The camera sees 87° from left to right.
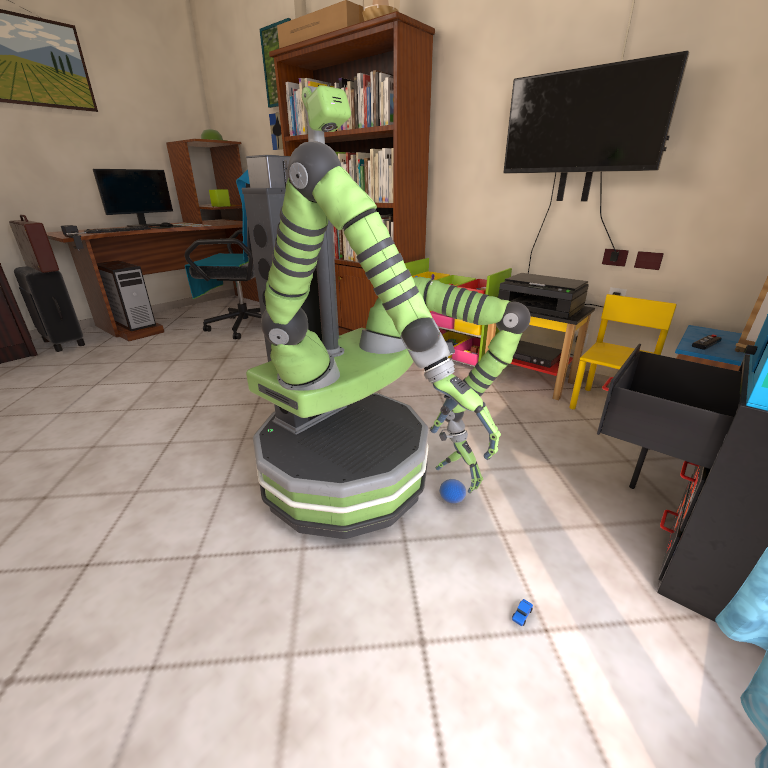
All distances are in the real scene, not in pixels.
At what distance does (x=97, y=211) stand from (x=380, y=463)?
3.37 meters

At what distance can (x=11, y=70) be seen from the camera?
2634 mm

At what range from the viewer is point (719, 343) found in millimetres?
1718

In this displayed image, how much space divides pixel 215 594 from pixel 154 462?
0.79m

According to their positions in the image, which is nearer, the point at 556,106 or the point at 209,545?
the point at 209,545

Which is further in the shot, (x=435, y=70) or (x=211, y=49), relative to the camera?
(x=211, y=49)

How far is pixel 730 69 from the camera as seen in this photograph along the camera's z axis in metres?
1.60

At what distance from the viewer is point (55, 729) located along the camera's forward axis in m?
0.88

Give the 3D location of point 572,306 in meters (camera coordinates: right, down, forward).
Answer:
(0.936, -0.385, 2.010)

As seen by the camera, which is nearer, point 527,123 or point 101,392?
point 527,123

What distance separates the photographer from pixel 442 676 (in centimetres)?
97.2

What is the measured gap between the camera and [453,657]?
1.01m

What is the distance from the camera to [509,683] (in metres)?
0.96

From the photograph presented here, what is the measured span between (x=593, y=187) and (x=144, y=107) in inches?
135.43

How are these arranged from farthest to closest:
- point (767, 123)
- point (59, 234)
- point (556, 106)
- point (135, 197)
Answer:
point (135, 197), point (59, 234), point (556, 106), point (767, 123)

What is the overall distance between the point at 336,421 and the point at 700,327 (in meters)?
1.76

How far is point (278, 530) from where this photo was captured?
1384 millimetres

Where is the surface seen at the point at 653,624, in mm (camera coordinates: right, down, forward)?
(720, 643, 1082)

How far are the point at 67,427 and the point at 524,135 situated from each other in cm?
268.0

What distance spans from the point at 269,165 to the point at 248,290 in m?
3.20

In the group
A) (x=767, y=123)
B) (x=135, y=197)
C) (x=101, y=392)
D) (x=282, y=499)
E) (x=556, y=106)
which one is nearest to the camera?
(x=282, y=499)

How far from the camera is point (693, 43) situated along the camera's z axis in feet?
5.37

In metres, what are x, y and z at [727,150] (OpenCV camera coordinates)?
(1.427, -0.970, 1.681)
